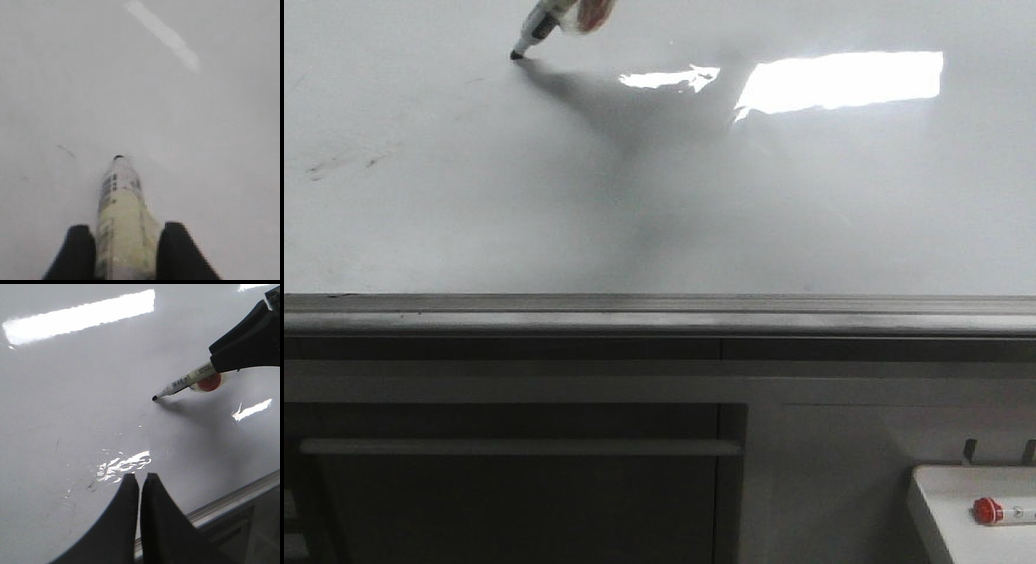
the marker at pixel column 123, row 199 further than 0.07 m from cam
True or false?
true

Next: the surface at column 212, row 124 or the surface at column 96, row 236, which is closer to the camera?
the surface at column 96, row 236

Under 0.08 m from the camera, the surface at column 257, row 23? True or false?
false

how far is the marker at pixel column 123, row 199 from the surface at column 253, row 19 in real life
0.085 m

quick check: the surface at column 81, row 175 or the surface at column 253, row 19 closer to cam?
the surface at column 253, row 19

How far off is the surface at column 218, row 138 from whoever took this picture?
0.192 m

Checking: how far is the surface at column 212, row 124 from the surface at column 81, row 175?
0.061 m

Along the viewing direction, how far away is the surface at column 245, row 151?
0.187 m

